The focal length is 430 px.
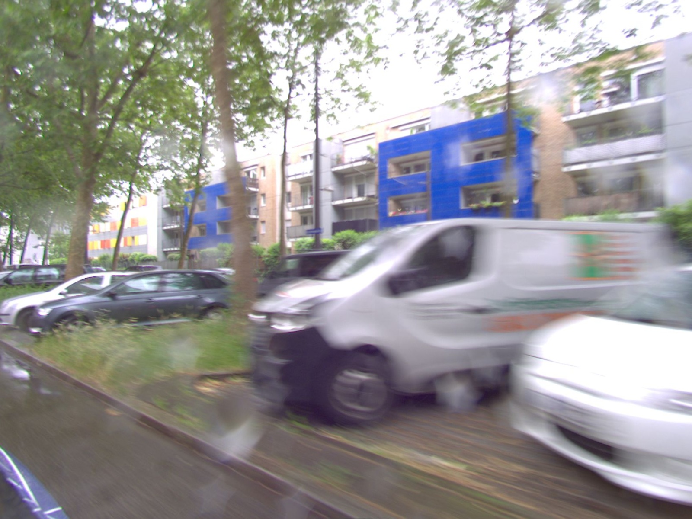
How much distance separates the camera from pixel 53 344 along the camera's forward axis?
8373 millimetres

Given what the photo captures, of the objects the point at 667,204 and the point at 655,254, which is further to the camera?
the point at 667,204

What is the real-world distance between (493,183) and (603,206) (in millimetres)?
6218

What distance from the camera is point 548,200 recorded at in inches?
1004

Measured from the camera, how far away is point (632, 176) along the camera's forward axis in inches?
886

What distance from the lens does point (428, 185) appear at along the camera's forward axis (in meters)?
29.4

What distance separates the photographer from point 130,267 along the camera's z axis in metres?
57.6

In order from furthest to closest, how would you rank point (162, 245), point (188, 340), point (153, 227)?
point (153, 227) > point (162, 245) > point (188, 340)

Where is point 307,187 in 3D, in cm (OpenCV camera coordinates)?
(-340, -629, 3875)

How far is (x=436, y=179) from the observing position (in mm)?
28910

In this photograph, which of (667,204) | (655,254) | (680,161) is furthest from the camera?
(667,204)

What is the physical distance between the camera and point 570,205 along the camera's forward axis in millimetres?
24689

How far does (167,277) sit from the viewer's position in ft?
159

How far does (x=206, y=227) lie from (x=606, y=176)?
40.0 m

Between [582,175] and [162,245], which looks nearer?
[582,175]

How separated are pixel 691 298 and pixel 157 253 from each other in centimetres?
6827

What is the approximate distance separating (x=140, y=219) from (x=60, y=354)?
6285 centimetres

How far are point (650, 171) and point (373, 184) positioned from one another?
1890 cm

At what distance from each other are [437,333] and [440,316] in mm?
158

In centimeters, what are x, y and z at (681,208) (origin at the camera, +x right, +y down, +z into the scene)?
(1584, -233, 1983)

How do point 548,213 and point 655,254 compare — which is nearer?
point 655,254

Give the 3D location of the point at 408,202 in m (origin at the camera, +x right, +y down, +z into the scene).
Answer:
(4.47, -3.97, 30.56)

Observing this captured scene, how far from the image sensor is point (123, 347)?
25.4 feet
